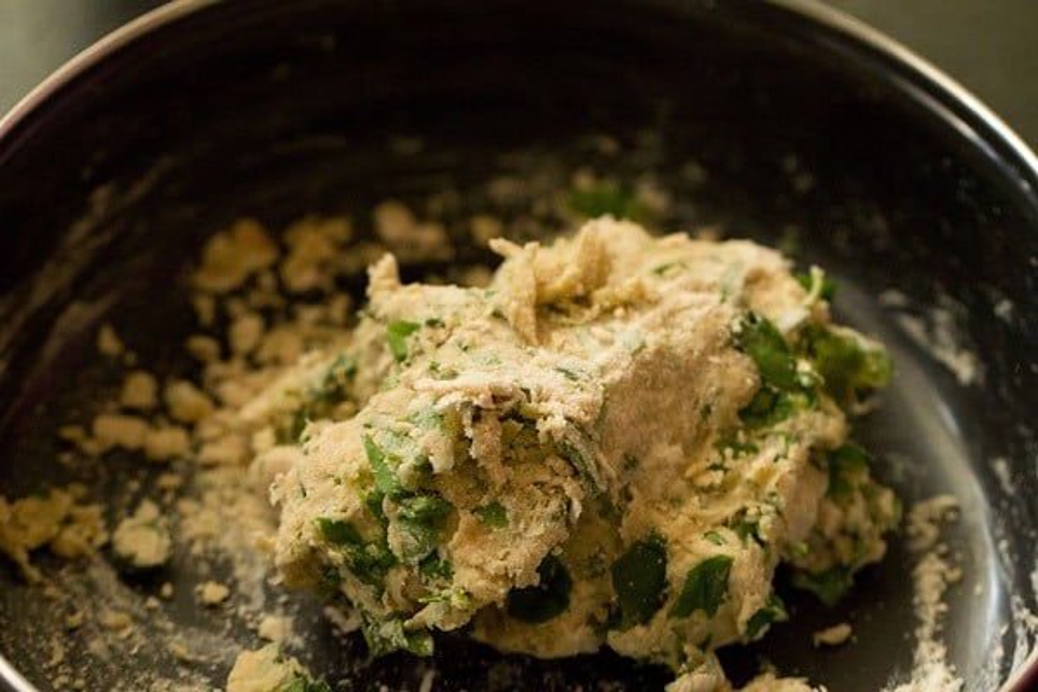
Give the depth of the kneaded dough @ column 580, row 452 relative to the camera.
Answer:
37.5 cm
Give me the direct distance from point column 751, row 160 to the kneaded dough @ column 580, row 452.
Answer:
13.6 cm
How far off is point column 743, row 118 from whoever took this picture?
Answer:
48.1 cm
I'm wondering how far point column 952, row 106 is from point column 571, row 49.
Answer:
9.3 cm
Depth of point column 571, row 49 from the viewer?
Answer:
48.3 cm
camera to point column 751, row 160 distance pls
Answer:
48.5 cm
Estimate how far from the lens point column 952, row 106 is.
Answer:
44.7 cm
